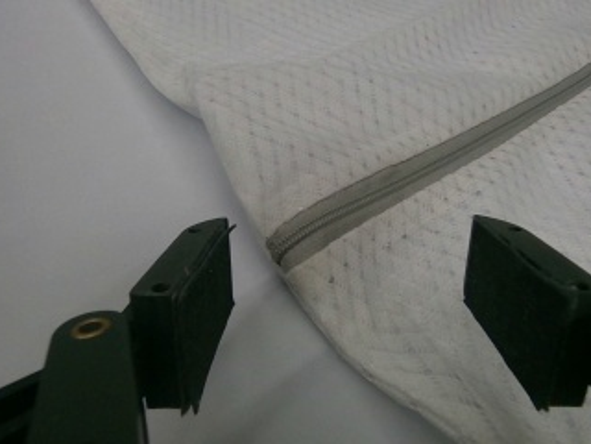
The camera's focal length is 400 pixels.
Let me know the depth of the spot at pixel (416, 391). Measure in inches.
4.0 in
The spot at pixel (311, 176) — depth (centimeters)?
13.6 cm
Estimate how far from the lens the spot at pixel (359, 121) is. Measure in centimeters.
14.9 cm
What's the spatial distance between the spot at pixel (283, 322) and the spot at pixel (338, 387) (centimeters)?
2.3 cm
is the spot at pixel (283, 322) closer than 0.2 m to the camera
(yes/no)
Yes
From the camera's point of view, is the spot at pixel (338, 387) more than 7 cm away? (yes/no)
Yes
